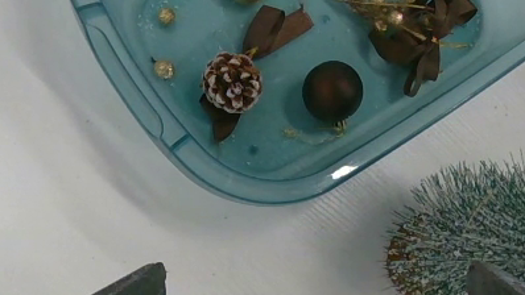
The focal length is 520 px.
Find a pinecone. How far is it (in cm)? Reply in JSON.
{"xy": [232, 86], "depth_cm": 37.4}
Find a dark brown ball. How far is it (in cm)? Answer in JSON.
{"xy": [333, 90], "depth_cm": 38.8}
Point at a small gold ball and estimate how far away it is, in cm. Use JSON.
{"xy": [165, 70], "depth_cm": 39.1}
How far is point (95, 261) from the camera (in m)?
0.365
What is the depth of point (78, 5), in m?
0.311
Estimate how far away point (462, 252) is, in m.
0.318
